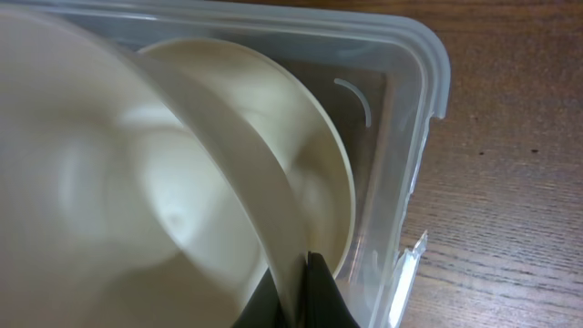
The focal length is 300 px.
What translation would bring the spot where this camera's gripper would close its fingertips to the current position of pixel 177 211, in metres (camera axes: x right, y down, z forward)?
(-0.058, -0.009, 0.060)

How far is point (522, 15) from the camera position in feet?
0.541

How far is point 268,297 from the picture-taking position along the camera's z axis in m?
0.069

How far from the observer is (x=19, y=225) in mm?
135

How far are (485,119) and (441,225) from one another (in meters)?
0.075

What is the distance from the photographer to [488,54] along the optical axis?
0.173m

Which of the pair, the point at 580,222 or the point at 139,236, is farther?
the point at 580,222

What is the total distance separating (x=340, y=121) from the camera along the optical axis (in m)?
0.205

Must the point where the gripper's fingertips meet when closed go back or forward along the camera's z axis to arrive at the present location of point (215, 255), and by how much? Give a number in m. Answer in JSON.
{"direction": "forward", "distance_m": 0.059}

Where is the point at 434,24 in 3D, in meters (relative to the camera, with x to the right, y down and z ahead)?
(0.088, -0.084, 0.177)

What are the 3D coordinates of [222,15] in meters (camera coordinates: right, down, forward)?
(-0.046, -0.102, 0.205)

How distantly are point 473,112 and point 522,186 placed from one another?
0.056m

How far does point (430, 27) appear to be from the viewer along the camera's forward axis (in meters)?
0.178

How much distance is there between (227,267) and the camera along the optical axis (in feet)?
0.499

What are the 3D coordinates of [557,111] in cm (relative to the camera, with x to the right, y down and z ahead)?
(15.6, -3.0, 17.1)

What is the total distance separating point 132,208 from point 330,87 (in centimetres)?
14.1

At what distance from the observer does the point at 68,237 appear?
14.5cm

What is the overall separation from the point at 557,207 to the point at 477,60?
10.4 centimetres

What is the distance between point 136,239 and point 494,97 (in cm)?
22.1

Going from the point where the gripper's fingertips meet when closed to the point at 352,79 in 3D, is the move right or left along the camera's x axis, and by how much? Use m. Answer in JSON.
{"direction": "right", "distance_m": 0.043}

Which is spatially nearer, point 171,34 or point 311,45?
point 311,45

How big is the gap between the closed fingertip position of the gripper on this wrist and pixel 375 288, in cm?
16.1

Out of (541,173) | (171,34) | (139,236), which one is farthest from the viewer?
(171,34)

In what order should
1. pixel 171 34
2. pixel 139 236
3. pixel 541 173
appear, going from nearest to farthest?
pixel 139 236, pixel 541 173, pixel 171 34

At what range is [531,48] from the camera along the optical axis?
167mm

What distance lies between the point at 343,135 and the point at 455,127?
7.0cm

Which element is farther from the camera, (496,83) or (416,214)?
(416,214)
